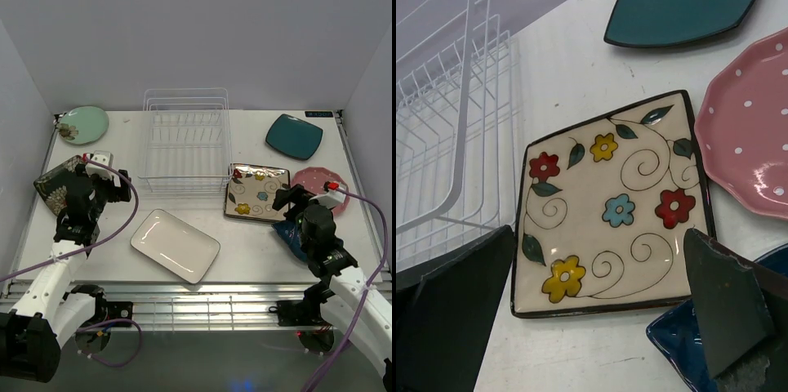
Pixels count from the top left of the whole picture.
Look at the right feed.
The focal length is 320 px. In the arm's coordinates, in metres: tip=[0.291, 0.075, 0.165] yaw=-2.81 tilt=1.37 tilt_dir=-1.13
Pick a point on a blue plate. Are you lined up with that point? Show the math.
Blue plate: at (680, 347)
Spot straight below the gripper: (682, 287)
Gap right in the picture: about -0.003 m
Gap up in the picture: about -0.045 m
Picture right, in the arm's axes = (cos(yaw), sin(yaw)) = (cos(-2.81), sin(-2.81)) = (-0.946, -0.326)
Picture up, in the arm's axes = (-sin(yaw), cos(yaw)) = (0.326, -0.946)
Move = gap right * picture right + gap up * picture up = -0.003 * (-0.946, -0.326) + (-0.045) * (0.326, -0.946) = (-0.012, 0.044) m
Target = tip + move = (0.291, 0.075) + (-0.012, 0.044) = (0.279, 0.119) m
Length of the move = sqrt((-0.012)^2 + 0.044^2) = 0.046 m
Lined up (within 0.02 m)? 0.046 >= 0.02, so no
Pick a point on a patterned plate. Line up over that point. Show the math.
Patterned plate: at (611, 205)
Spot straight below the gripper: (682, 287)
Gap right in the picture: about -0.066 m
Gap up in the picture: about 0.088 m
Picture right, in the arm's axes = (cos(yaw), sin(yaw)) = (cos(-2.81), sin(-2.81)) = (-0.946, -0.326)
Picture up, in the arm's axes = (-sin(yaw), cos(yaw)) = (0.326, -0.946)
Move = gap right * picture right + gap up * picture up = -0.066 * (-0.946, -0.326) + 0.088 * (0.326, -0.946) = (0.091, -0.062) m
Target = tip + move = (0.291, 0.075) + (0.091, -0.062) = (0.382, 0.013) m
Length of the move = sqrt(0.091^2 + (-0.062)^2) = 0.110 m
Lined up before moving (within 0.02 m)? 0.110 >= 0.02, so no
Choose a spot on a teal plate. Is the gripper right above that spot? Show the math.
Teal plate: at (676, 20)
Spot straight below the gripper: (682, 287)
Gap right in the picture: about 0.025 m
Gap up in the picture: about 0.304 m
Picture right, in the arm's axes = (cos(yaw), sin(yaw)) = (cos(-2.81), sin(-2.81)) = (-0.946, -0.326)
Picture up, in the arm's axes = (-sin(yaw), cos(yaw)) = (0.326, -0.946)
Move = gap right * picture right + gap up * picture up = 0.025 * (-0.946, -0.326) + 0.304 * (0.326, -0.946) = (0.075, -0.296) m
Target = tip + move = (0.291, 0.075) + (0.075, -0.296) = (0.366, -0.221) m
Length of the move = sqrt(0.075^2 + (-0.296)^2) = 0.305 m
Lined up (within 0.02 m)? 0.305 >= 0.02, so no
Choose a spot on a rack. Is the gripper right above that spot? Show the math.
Rack: at (460, 147)
Spot straight below the gripper: (682, 287)
Gap right in the picture: about -0.179 m
Gap up in the picture: about 0.132 m
Picture right, in the arm's axes = (cos(yaw), sin(yaw)) = (cos(-2.81), sin(-2.81)) = (-0.946, -0.326)
Picture up, in the arm's axes = (-sin(yaw), cos(yaw)) = (0.326, -0.946)
Move = gap right * picture right + gap up * picture up = -0.179 * (-0.946, -0.326) + 0.132 * (0.326, -0.946) = (0.212, -0.067) m
Target = tip + move = (0.291, 0.075) + (0.212, -0.067) = (0.503, 0.008) m
Length of the move = sqrt(0.212^2 + (-0.067)^2) = 0.222 m
Lined up (within 0.02 m)? 0.222 >= 0.02, so no
